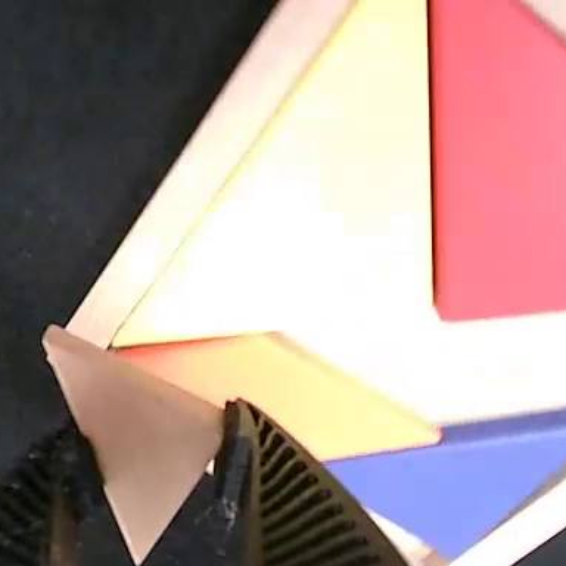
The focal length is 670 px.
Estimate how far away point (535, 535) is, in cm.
17.8
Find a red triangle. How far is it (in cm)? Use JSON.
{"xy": [553, 173], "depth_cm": 13.1}
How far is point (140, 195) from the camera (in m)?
0.15
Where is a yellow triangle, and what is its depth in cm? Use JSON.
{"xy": [317, 221], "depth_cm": 14.2}
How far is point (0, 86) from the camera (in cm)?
13.7
